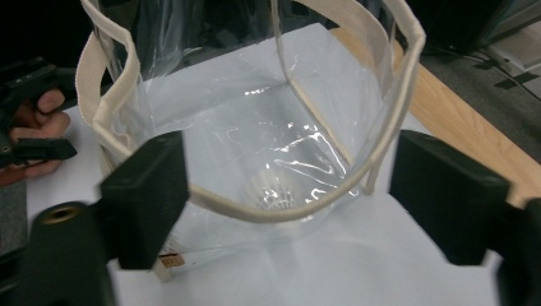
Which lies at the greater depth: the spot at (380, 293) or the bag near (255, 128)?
bag near (255, 128)

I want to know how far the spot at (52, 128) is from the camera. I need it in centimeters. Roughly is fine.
32

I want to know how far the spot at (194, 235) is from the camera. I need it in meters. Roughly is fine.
0.31

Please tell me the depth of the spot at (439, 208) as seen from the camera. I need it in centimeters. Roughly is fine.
8

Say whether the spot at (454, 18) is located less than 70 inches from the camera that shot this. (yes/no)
yes

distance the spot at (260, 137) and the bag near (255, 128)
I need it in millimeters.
17

